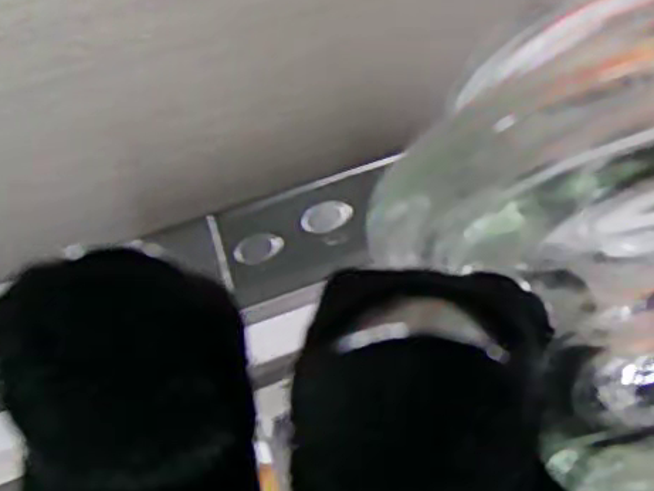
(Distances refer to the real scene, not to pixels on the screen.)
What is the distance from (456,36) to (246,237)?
16.8cm

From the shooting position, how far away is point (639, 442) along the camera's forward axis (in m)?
0.092

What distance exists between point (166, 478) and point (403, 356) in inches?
0.97

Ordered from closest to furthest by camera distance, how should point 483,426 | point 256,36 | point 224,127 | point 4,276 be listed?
point 483,426, point 256,36, point 224,127, point 4,276

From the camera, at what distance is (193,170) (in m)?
0.421

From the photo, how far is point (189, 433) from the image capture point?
0.228 ft

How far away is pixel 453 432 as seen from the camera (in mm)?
60

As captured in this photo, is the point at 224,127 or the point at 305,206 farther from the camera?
the point at 305,206

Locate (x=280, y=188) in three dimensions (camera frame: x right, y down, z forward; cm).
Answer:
(-2.4, -3.3, 46.9)

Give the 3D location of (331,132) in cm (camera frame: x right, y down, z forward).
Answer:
(0.5, -6.0, 42.4)

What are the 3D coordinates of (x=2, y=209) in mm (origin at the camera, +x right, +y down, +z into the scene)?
(-145, -16, 397)

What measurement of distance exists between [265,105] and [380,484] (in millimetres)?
333

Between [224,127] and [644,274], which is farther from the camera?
[224,127]

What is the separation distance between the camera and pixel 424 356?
0.061m

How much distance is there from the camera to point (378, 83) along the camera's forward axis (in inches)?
15.46

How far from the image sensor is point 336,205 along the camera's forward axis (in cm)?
45.9

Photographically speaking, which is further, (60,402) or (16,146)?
(16,146)

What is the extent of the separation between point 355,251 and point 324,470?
379 millimetres

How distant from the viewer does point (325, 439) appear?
0.063m

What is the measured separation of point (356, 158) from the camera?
18.22 inches

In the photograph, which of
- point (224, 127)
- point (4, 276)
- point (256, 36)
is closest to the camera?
point (256, 36)

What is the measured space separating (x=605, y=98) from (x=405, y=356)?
34mm
